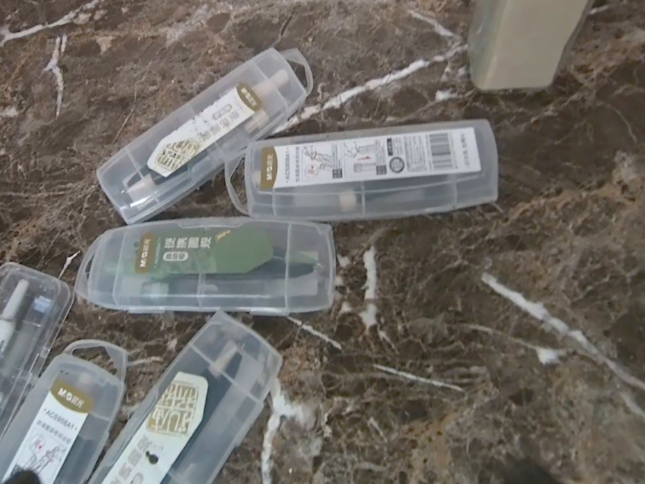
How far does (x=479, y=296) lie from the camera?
0.232 meters

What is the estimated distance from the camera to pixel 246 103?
10.27 inches

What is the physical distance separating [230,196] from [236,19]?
134mm

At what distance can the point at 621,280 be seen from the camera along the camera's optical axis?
0.754 feet

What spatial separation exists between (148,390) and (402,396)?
0.124 m

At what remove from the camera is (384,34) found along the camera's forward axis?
0.294 meters

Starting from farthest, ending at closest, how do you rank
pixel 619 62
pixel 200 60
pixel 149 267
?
pixel 200 60
pixel 619 62
pixel 149 267

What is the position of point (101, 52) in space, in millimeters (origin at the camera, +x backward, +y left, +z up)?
(-312, 158, 126)

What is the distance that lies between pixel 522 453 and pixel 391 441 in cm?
5.3

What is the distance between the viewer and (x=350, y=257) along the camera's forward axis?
0.245 meters

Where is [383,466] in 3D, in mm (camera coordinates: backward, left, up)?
(-210, -25, -91)

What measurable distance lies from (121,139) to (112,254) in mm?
83

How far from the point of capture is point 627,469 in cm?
20.4

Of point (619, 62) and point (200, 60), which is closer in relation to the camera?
point (619, 62)

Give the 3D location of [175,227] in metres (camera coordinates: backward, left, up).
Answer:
(-0.239, 0.078, 0.007)

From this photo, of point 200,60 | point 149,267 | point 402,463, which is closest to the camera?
point 402,463

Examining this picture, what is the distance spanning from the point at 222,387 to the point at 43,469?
8.9 centimetres

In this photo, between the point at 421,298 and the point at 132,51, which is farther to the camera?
the point at 132,51

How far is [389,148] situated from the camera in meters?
0.242

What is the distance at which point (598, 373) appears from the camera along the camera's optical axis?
21.7cm

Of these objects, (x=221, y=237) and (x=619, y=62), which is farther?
(x=619, y=62)

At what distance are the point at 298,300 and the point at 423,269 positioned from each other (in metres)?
0.064

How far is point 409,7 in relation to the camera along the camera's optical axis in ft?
0.981
